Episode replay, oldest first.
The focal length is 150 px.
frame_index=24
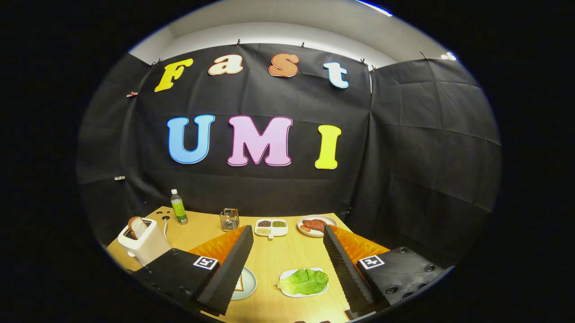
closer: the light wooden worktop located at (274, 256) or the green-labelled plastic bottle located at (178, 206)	The light wooden worktop.
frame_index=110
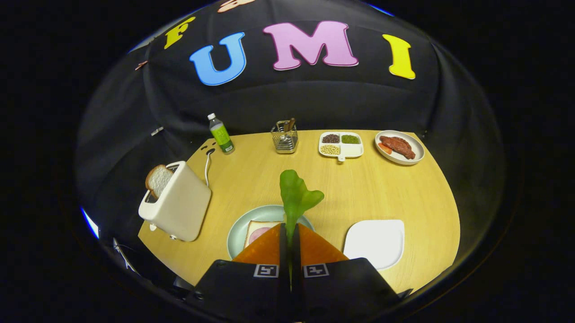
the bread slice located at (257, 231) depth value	0.287 meters.
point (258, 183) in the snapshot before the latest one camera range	0.808 meters.
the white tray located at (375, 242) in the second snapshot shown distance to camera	0.238 meters.
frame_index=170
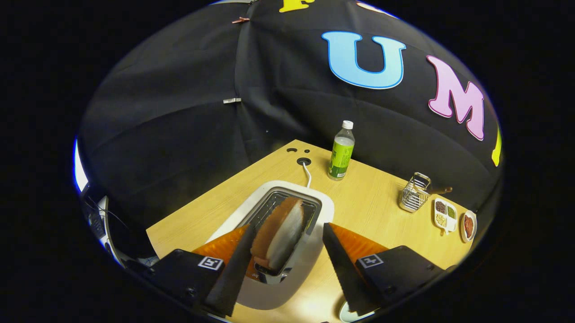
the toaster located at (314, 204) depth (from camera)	0.194 meters.
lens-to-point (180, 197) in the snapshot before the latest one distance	0.286 meters.
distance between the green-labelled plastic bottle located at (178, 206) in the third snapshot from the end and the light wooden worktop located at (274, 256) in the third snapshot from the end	0.530 meters.
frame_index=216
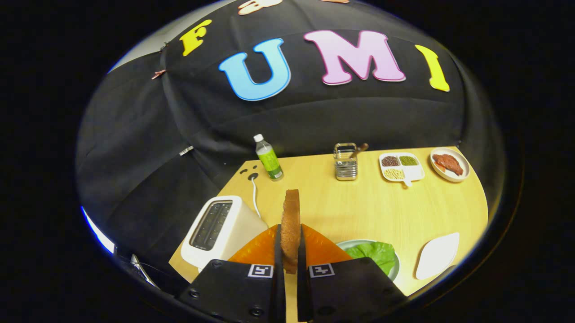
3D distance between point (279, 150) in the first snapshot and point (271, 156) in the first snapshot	0.058 meters.
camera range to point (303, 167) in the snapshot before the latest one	0.557 meters.
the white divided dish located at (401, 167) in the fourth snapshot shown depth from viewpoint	0.402 meters.
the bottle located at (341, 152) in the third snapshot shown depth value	0.418 meters.
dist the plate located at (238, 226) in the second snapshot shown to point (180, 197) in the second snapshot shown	0.172 meters.
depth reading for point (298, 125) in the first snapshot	0.815 meters.
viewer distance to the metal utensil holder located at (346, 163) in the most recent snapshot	0.470 meters.
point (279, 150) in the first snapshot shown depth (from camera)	0.807 meters.
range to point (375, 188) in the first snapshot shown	0.888 meters.
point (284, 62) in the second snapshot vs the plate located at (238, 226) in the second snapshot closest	The plate located at (238, 226) in the second snapshot.
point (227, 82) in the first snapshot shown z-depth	0.687 meters.
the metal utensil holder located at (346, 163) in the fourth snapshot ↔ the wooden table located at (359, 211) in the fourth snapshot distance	0.189 meters.
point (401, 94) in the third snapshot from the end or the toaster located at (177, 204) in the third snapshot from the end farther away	Point (401, 94) in the third snapshot from the end.
